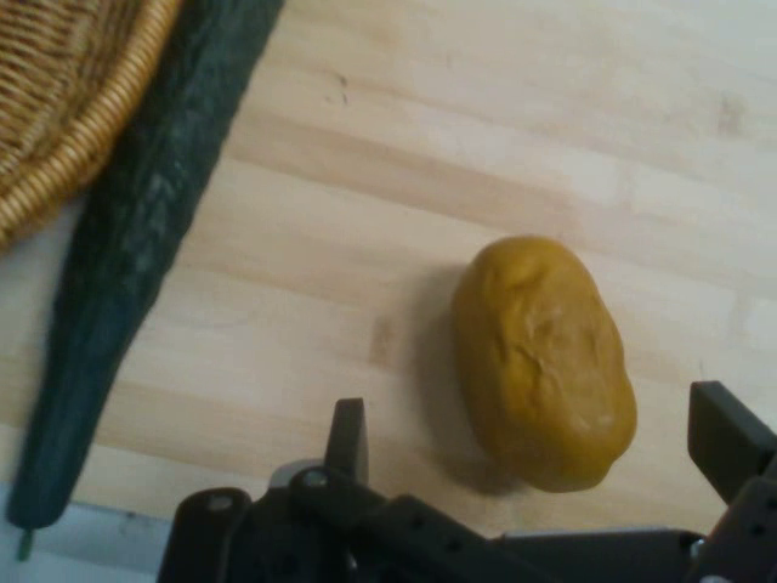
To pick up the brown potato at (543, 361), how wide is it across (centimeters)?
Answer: 5.8 cm
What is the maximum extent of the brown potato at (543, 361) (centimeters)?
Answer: 9.0 cm
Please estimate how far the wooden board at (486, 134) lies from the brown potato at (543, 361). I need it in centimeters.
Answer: 12.0 cm
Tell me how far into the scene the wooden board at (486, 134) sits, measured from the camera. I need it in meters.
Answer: 0.321 m
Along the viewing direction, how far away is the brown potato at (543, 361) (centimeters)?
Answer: 24.4 cm
